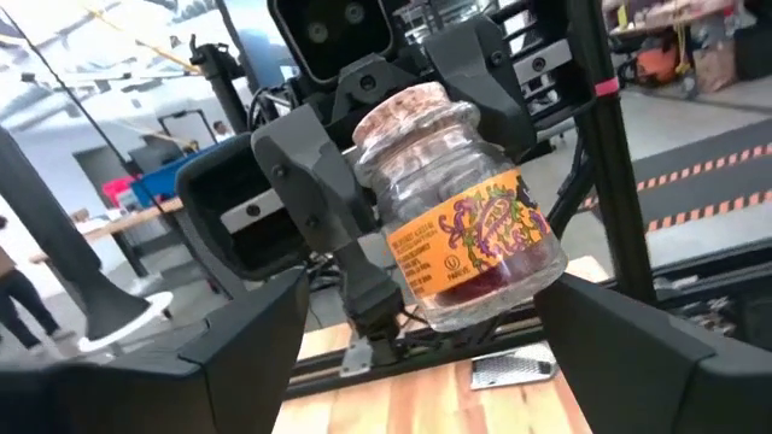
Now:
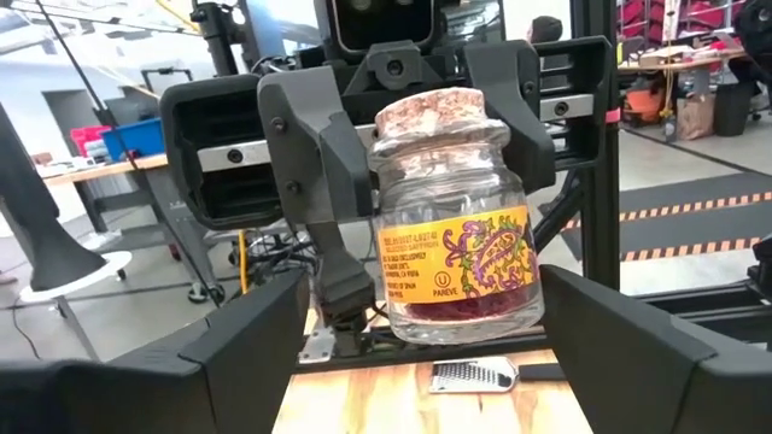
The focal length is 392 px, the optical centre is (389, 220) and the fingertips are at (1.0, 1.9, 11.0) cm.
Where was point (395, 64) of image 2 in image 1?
[366, 79]
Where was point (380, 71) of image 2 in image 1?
[355, 90]
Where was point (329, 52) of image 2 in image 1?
[306, 88]
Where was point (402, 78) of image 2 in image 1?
[377, 90]
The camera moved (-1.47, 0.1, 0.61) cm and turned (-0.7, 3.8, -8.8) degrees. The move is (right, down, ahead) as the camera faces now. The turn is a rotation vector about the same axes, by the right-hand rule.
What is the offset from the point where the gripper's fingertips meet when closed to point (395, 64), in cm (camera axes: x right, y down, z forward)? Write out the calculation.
In image 1: (366, 79)
Lens distortion: small
With the camera's turn undone = (366, 79) rotated by (0.7, -3.8, 8.8) degrees = (362, 69)
Disparity in x = 362 - 395 = -33 px
Pixels from centre = 362 - 389 = -27 px
Depth = (focal length × move right - pixels from centre × move ahead) / disparity = (392 × (-1.47) - (-27) × 0.61) / (-33) = (-576.24 - (-16.47)) / (-33) = -559.77 / (-33) = 17.0 cm
Right of the camera = (x - centre x) × depth / focal length = (395 - 389) × 17.0 / 392 = 0.3 cm
Down from the camera = (y - centre y) × depth / focal length = (64 - 220) × 17.0 / 392 = -6.8 cm
Offset = (right, down, depth) - fingertips = (0.3, -6.8, 17.0) - (1.0, 1.9, 11.0) = (-0.7, -8.7, 6.0) cm
Would closing now pinch that exact spot? no
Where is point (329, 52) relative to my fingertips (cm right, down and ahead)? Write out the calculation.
In image 1: (306, 88)
Lens distortion: small
With the camera's turn undone = (306, 88) rotated by (0.7, -3.8, 8.8) degrees = (300, 67)
Disparity in x = 300 - 329 = -29 px
Pixels from centre = 300 - 389 = -89 px
Depth = (focal length × move right - pixels from centre × move ahead) / disparity = (392 × (-1.47) - (-89) × 0.61) / (-29) = (-576.24 - (-54.29)) / (-29) = -521.95 / (-29) = 18.0 cm
Right of the camera = (x - centre x) × depth / focal length = (329 - 389) × 18.0 / 392 = -2.8 cm
Down from the camera = (y - centre y) × depth / focal length = (52 - 220) × 18.0 / 392 = -7.7 cm
Offset = (right, down, depth) - fingertips = (-2.8, -7.7, 18.0) - (1.0, 1.9, 11.0) = (-3.8, -9.6, 7.0) cm
Would closing now pinch that exact spot? no
